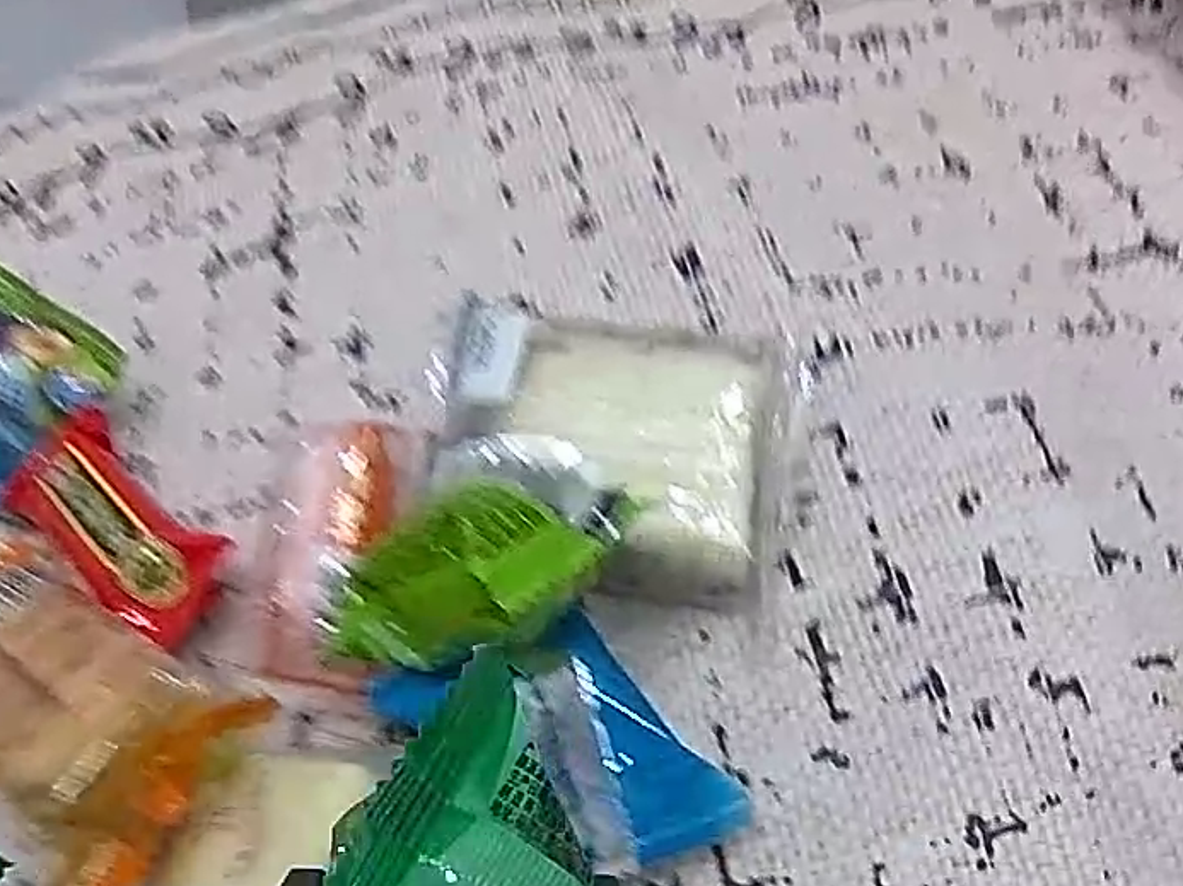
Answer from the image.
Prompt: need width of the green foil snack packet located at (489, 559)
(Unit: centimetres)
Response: about 2.8 centimetres

